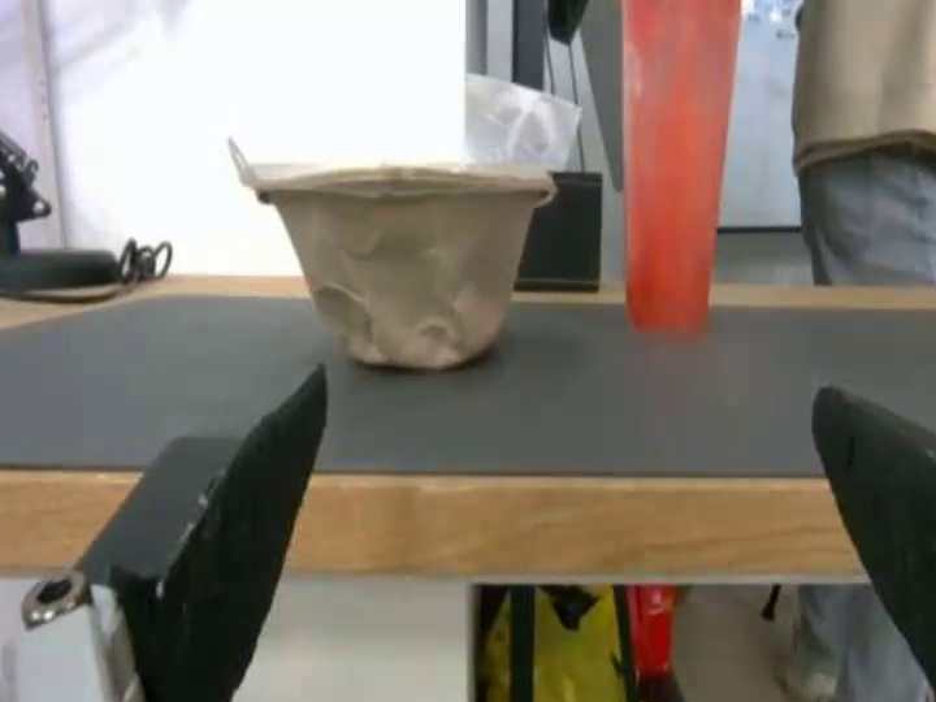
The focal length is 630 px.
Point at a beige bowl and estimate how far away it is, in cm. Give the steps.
Location: (410, 251)
Edge pixels: (401, 167), (401, 365)
Size in the image = 365 - 167 = 198 px
True size: about 8.0 cm
Depth = focal length * true size / size in the image = 630 * 8.0 / 198 = 25.5 cm
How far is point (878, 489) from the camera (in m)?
0.105
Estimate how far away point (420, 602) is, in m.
0.932
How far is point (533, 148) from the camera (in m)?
0.691
